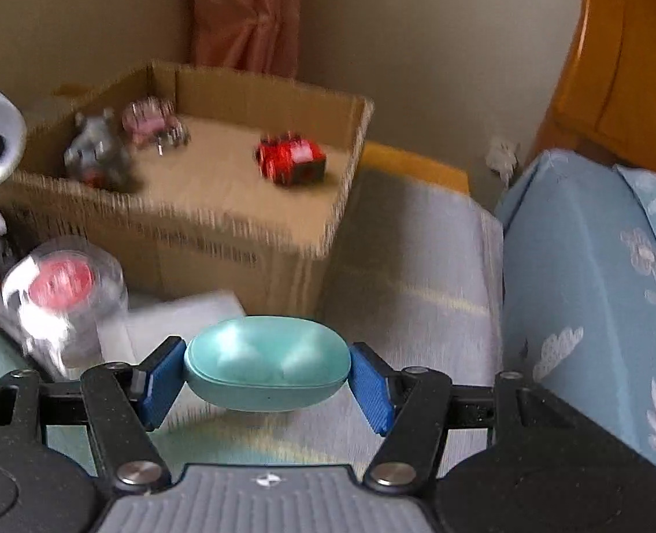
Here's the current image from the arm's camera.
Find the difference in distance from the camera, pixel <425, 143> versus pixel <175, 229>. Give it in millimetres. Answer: 1009 mm.
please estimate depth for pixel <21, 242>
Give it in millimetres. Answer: 269 mm.
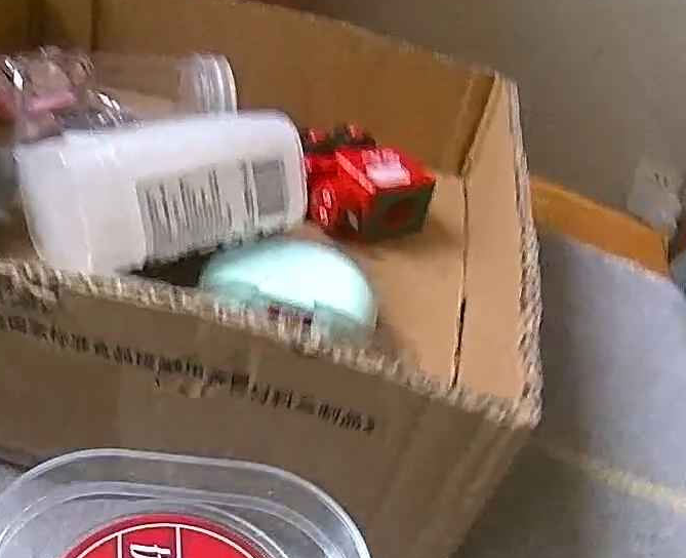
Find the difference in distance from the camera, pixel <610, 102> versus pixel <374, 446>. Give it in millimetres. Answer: 968 mm.
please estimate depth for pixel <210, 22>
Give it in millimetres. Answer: 377 mm.
